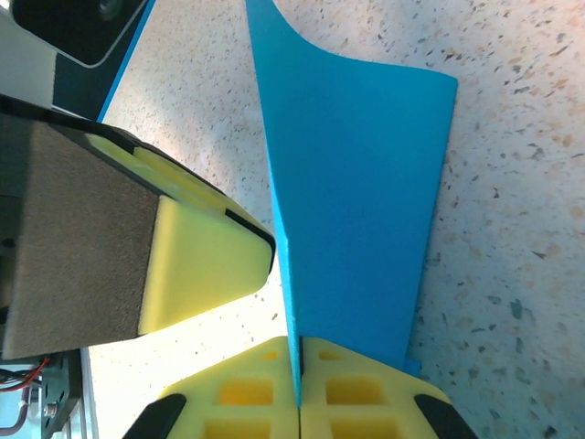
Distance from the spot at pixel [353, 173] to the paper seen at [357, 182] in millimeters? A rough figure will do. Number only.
3
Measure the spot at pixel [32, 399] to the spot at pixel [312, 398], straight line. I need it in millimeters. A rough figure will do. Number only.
461
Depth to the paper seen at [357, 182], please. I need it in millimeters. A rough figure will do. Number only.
115
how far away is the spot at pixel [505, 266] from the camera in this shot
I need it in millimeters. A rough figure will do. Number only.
101
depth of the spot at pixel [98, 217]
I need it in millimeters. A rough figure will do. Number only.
84
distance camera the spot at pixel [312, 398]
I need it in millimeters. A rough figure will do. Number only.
60
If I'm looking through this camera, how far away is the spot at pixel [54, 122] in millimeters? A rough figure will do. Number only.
108
